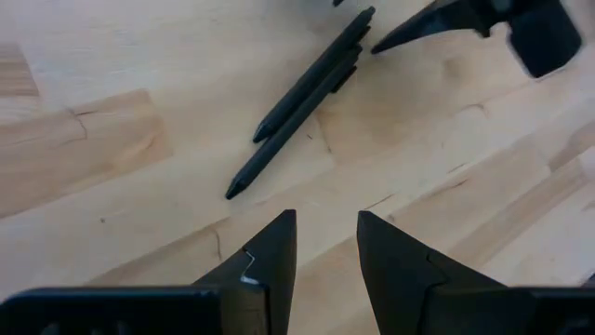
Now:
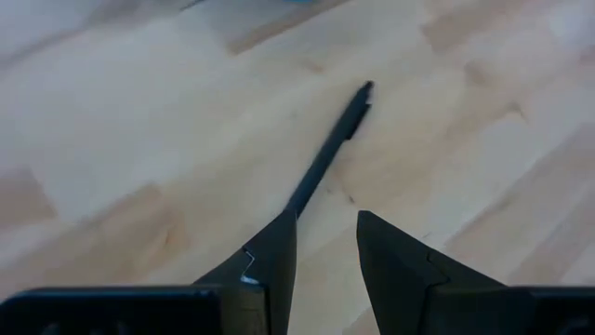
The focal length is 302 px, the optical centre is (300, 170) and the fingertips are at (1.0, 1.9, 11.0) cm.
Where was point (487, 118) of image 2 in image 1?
[455, 108]
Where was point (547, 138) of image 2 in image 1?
[502, 136]
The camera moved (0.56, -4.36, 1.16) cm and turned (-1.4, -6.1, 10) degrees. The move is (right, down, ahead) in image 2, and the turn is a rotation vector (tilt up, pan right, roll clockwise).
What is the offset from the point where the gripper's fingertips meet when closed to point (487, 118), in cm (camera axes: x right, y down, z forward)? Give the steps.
In image 1: (455, 108)
Lens distortion: small
Without the rotation = (455, 108) rotated by (1.4, 6.1, -10) degrees = (484, 65)
Disparity in y = 65 - 118 = -53 px
Pixels from centre = 65 - 170 = -105 px
Depth = (focal length * move down - pixels from centre * move ahead) / disparity = (302 * (-4.36) - (-105) * 1.16) / (-53) = (-1316.72 - (-121.8)) / (-53) = -1194.92 / (-53) = 22.5 cm
Right of the camera ~ 14.1 cm
Down from the camera ~ -3.9 cm
From the fingertips = (right, down, depth) - fingertips = (14.1, -3.9, 22.5) - (1.0, 1.9, 11.0) = (13.1, -5.8, 11.5) cm
Between the fingers? no
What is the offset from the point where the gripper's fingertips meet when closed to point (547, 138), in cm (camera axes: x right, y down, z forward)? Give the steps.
In image 1: (502, 136)
Lens distortion: small
Without the rotation = (502, 136) rotated by (1.4, 6.1, -10) degrees = (542, 85)
Disparity in y = 85 - 138 = -53 px
Pixels from centre = 85 - 170 = -85 px
Depth = (focal length * move down - pixels from centre * move ahead) / disparity = (302 * (-4.36) - (-85) * 1.16) / (-53) = (-1316.72 - (-98.6)) / (-53) = -1218.12 / (-53) = 23.0 cm
Right of the camera ~ 19.1 cm
Down from the camera ~ -2.5 cm
From the fingertips = (right, down, depth) - fingertips = (19.1, -2.5, 23.0) - (1.0, 1.9, 11.0) = (18.1, -4.4, 12.0) cm
Between the fingers? no
